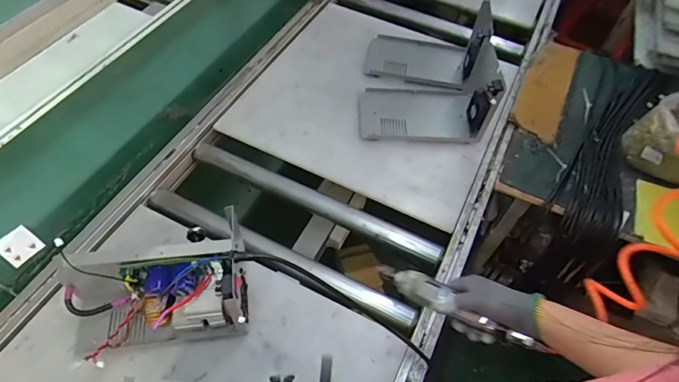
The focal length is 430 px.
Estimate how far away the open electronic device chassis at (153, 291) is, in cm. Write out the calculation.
Opposite edges: (63, 301), (245, 271)
Physical size ≈ 29.1 cm
Size in the image = √((245 − 63)² + (301 − 271)²) = 184 px
Distance = focal length × physical size ÷ size in the image = 430 × 29.1 ÷ 184 = 68.0 cm
